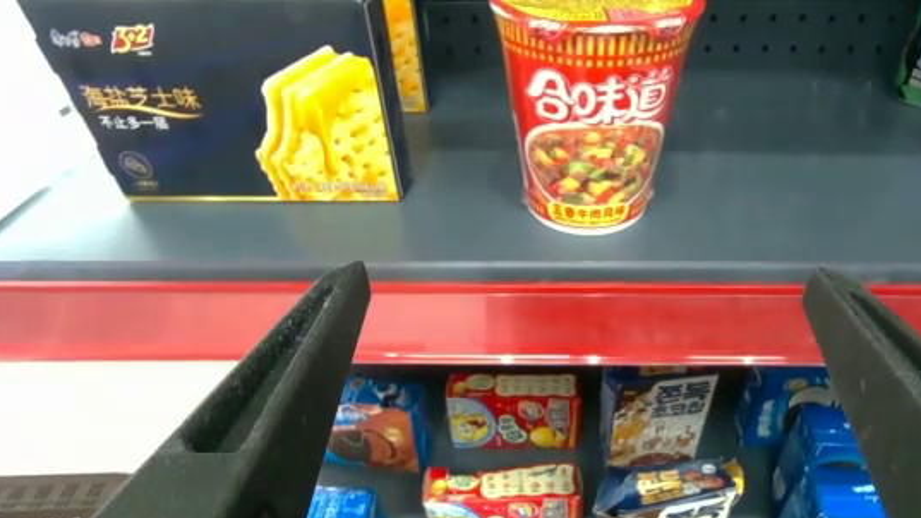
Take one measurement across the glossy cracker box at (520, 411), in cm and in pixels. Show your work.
Actual size ~ 14.9 cm
Opposite edges: (448, 410), (580, 412)
Size in the image = sqrt((580 - 448)**2 + (412 - 410)**2) = 132 px
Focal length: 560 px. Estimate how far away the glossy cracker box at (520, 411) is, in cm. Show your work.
Depth = focal length * actual size / size in the image = 560 * 14.9 / 132 = 63.2 cm
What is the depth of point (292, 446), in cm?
8.8
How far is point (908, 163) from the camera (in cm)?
35.7
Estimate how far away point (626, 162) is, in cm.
26.4
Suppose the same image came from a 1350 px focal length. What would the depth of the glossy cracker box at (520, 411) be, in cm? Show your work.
Depth = focal length * actual size / size in the image = 1350 * 14.9 / 132 = 152.4 cm
